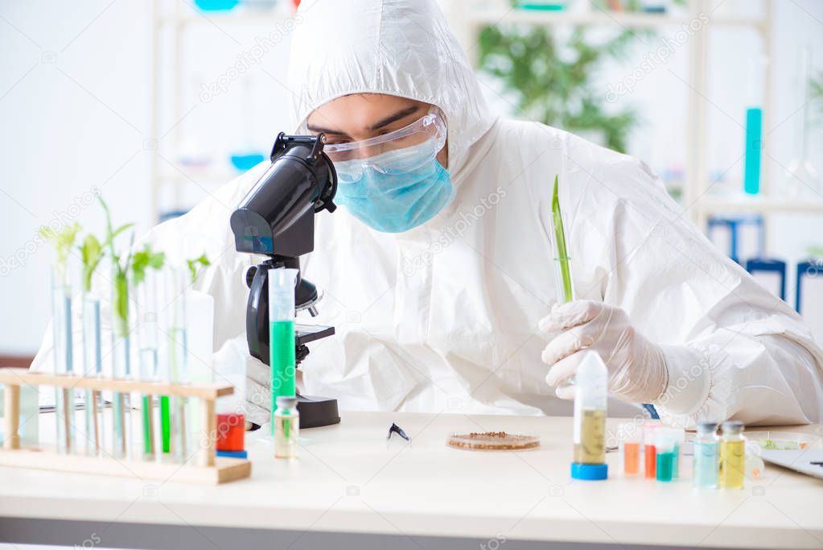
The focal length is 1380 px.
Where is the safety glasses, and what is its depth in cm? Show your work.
Location: (393, 140)
Edges: (328, 156), (445, 126)
Size in the image = √((445 − 328)² + (156 − 126)²) = 121 px
Physical size ≈ 14.2 cm
Distance = focal length × physical size / size in the image = 1380 × 14.2 / 121 = 162.0 cm
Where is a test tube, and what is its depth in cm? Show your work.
Location: (177, 365)
Edges: (177, 266), (177, 461)
Size in the image = 461 − 266 = 195 px
Physical size ≈ 17.0 cm
Distance = focal length × physical size / size in the image = 1380 × 17.0 / 195 = 120.3 cm
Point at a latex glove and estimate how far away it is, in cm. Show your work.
Location: (611, 347)
Edges: (541, 321), (668, 382)
Size in the image = √((668 − 541)² + (382 − 321)²) = 141 px
Physical size ≈ 14.0 cm
Distance = focal length × physical size / size in the image = 1380 × 14.0 / 141 = 137.0 cm
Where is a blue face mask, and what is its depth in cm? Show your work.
Location: (395, 188)
Edges: (337, 192), (451, 184)
Size in the image = √((451 − 337)² + (192 − 184)²) = 114 px
Physical size ≈ 13.5 cm
Distance = focal length × physical size / size in the image = 1380 × 13.5 / 114 = 163.4 cm
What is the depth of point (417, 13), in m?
1.67
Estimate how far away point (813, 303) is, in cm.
214.6
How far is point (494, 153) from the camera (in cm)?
173.9
